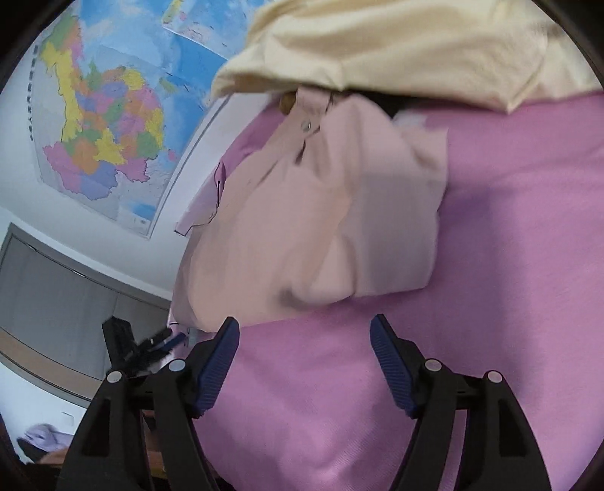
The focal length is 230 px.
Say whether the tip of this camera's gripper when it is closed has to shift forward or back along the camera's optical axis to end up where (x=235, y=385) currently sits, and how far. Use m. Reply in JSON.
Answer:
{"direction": "forward", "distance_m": 0.057}

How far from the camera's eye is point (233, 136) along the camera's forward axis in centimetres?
40.4

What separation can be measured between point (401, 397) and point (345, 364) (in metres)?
0.060

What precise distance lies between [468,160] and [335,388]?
16.2cm

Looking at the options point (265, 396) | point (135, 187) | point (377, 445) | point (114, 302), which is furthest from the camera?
point (114, 302)

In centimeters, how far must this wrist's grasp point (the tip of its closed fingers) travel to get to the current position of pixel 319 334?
2.3

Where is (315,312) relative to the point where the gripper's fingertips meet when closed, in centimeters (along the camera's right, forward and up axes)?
(0.7, 2.8, -0.2)

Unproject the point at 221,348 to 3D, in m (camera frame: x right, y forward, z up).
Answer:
(-0.033, 0.083, -0.036)

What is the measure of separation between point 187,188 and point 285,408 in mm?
578

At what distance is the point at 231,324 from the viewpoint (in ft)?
0.319

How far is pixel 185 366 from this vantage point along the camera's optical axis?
68mm

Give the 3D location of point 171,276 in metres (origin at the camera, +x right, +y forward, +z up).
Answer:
(-0.702, 1.074, -0.098)

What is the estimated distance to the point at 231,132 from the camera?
1.298 ft

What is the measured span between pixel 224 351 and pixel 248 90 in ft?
0.953

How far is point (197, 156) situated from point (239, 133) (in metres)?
0.127

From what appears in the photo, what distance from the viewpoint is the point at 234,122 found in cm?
37.6

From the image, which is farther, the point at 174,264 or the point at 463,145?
the point at 174,264

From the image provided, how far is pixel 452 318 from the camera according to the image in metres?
0.089

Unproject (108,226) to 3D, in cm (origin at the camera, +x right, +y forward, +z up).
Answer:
(-79.8, 68.1, 12.6)

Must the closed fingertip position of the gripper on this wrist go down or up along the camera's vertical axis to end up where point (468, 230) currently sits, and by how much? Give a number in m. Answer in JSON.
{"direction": "up", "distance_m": 0.051}

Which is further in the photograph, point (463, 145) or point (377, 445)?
point (463, 145)

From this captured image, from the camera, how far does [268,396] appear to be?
0.497 feet

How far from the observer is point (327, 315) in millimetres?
148

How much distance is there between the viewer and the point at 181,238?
2.469 feet

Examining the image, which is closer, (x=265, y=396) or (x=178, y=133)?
(x=265, y=396)

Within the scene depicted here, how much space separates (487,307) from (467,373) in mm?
31

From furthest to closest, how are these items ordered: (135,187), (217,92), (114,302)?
(114,302) → (135,187) → (217,92)
